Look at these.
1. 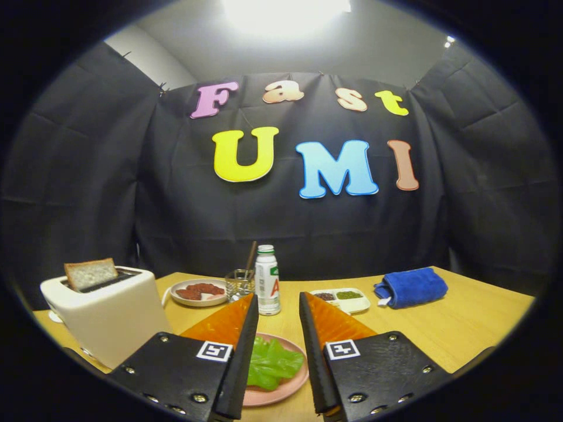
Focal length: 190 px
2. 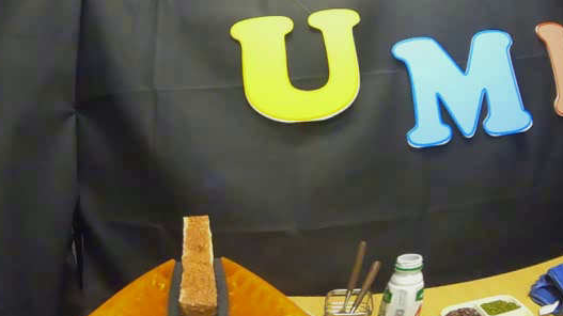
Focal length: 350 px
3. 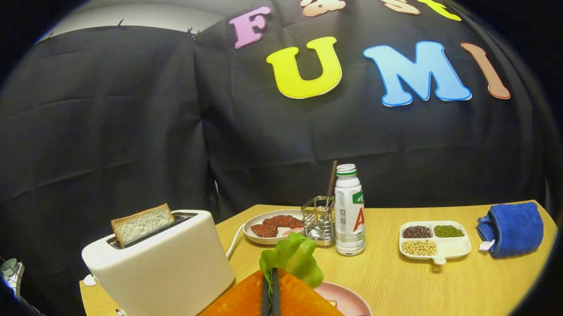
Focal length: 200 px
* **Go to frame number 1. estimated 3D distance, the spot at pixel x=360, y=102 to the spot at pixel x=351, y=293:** 41.5 inches
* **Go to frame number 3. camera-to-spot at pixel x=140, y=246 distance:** 7.0 inches
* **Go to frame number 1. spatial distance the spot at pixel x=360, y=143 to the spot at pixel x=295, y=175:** 14.3 inches
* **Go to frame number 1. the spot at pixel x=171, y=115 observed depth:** 34.0 inches
